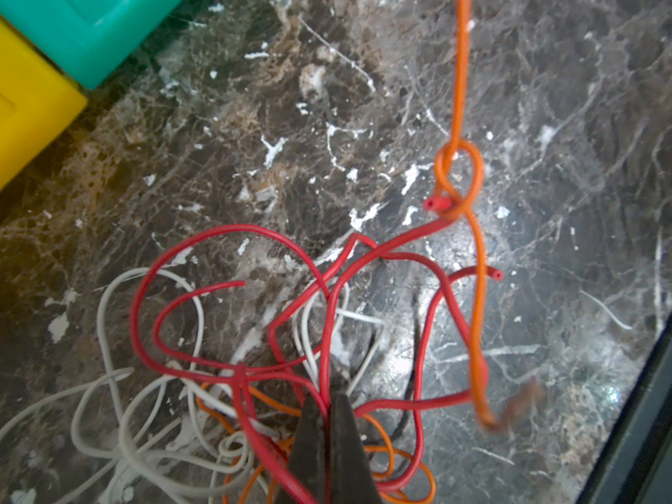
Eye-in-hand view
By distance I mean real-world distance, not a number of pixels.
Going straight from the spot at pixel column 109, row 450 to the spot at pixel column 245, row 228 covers ten centimetres.
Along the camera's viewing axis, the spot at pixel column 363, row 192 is thirteen centimetres out.
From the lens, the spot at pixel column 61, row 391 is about eleven centimetres away.
